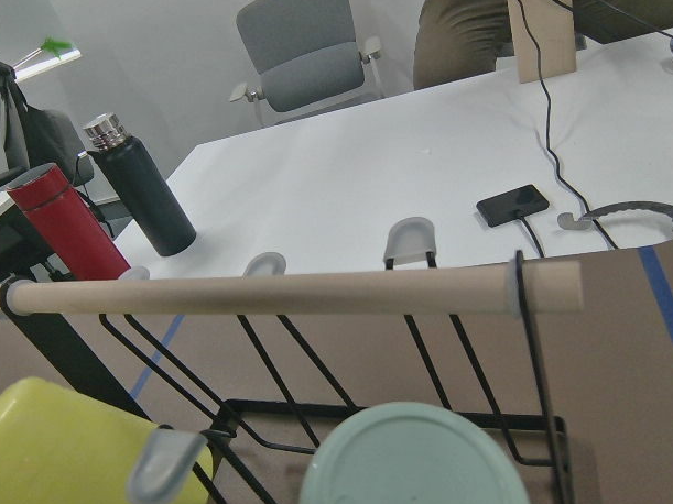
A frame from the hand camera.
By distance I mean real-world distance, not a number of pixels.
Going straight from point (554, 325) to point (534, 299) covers 0.230 meters.
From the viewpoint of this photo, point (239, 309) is 0.189 meters away.
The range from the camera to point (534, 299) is 0.138 meters.
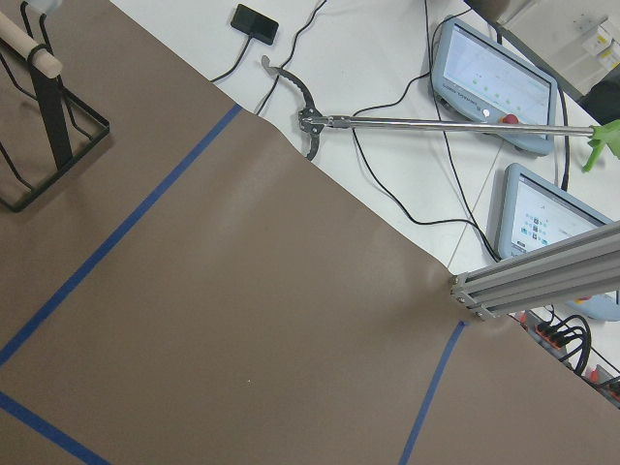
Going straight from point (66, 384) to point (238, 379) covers 0.160 meters.
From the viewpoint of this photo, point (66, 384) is 0.408 meters away.
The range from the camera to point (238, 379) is 0.467 meters.
